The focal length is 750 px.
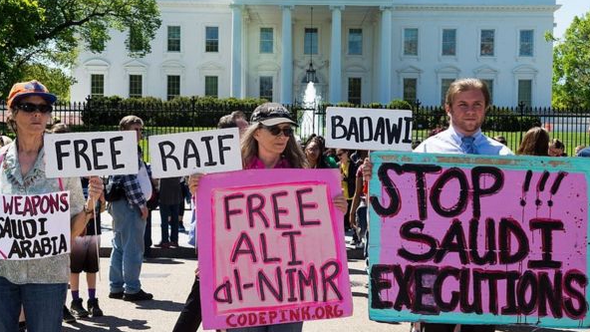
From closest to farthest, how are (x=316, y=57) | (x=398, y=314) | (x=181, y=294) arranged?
(x=398, y=314) < (x=181, y=294) < (x=316, y=57)

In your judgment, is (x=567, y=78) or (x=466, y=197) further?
(x=567, y=78)

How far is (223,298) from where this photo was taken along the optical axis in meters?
3.85

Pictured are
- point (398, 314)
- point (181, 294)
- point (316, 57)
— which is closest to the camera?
point (398, 314)

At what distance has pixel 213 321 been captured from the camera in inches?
150

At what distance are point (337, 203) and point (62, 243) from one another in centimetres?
145

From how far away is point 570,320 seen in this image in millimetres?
3810

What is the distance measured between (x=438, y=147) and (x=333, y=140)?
1407 mm

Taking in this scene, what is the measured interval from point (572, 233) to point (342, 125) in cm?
200

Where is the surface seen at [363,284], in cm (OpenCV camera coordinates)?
(82, 142, 895)

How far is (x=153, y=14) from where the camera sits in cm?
4291

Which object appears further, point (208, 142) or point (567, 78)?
point (567, 78)

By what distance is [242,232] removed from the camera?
3.89 metres

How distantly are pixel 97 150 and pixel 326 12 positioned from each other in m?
51.8

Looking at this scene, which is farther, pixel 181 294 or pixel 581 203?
pixel 181 294

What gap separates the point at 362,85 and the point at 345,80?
1384mm

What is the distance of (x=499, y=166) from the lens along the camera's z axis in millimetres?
3908

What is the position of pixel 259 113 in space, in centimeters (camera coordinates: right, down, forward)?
(-19, -29, 412)

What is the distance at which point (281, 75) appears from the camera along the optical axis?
53423 mm

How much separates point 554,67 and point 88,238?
226ft

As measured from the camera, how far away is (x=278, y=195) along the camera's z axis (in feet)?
12.8

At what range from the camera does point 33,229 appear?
3.84 m

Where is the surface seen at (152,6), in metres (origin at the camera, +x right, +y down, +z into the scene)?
(-8.12, -9.11, 42.79)
